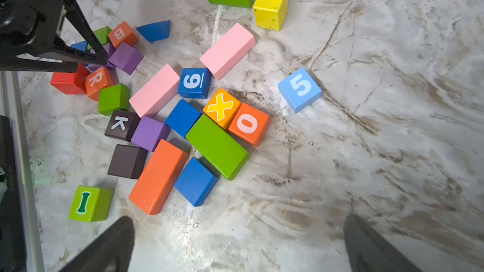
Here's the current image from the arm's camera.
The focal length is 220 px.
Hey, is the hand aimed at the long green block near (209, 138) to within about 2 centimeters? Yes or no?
No
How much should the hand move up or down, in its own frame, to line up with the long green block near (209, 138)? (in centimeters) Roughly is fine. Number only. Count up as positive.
-3
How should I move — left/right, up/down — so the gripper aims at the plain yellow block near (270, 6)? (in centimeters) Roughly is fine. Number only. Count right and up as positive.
(3, 7)
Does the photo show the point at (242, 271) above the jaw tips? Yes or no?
No
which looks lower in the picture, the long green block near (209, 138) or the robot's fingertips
The robot's fingertips
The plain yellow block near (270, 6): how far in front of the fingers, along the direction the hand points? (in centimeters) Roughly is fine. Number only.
18
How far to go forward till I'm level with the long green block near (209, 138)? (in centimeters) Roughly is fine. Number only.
11
